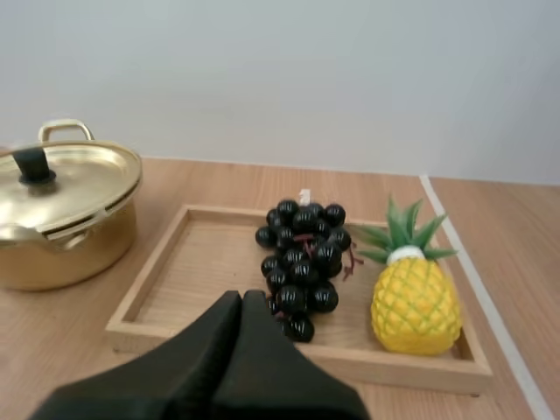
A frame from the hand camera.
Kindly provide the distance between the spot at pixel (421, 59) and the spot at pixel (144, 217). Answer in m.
0.368
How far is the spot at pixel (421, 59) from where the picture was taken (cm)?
39.2
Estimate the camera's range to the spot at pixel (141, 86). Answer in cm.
44.4
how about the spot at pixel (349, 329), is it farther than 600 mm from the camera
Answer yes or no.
No
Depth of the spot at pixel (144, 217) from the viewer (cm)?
38.5
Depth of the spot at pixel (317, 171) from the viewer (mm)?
486
